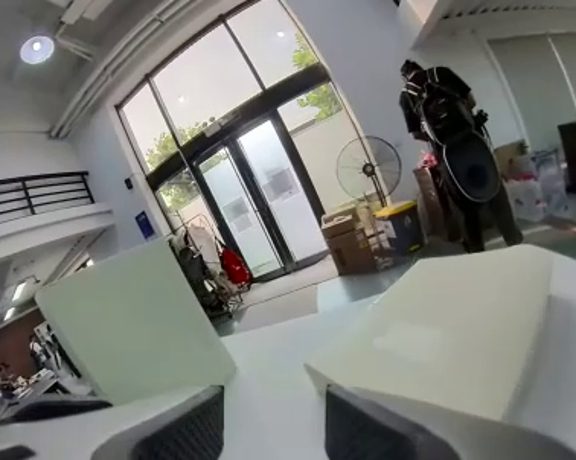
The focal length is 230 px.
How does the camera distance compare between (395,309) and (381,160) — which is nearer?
(395,309)

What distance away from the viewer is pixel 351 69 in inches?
107.10

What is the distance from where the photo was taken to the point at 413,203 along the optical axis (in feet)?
7.77

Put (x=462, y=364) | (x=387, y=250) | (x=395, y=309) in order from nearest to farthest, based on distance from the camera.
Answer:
(x=462, y=364) → (x=395, y=309) → (x=387, y=250)

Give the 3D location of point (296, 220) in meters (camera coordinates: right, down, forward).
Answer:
(0.129, -0.155, 3.521)

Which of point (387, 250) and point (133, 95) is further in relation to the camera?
point (133, 95)

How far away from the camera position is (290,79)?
10.254 feet

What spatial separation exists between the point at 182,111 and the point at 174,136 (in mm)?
433

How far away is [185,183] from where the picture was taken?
12.318 ft

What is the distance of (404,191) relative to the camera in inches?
111.58

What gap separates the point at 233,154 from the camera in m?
3.52

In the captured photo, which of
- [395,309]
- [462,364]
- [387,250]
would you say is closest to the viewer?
[462,364]

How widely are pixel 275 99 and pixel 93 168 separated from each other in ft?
12.01

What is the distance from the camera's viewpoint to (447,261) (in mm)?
368

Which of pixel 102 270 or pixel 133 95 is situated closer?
pixel 102 270

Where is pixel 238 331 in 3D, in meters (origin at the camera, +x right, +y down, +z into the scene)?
(-0.561, 1.143, 2.383)

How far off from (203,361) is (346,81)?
336.6 cm

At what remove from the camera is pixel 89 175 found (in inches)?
145.34

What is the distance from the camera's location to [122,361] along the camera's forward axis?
0.29 m

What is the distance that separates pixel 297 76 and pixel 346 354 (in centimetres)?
369.9

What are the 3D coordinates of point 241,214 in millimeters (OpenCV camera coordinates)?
(-745, -269, 3670)

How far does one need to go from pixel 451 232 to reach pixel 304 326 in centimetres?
239.7

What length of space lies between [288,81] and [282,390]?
3.72 metres
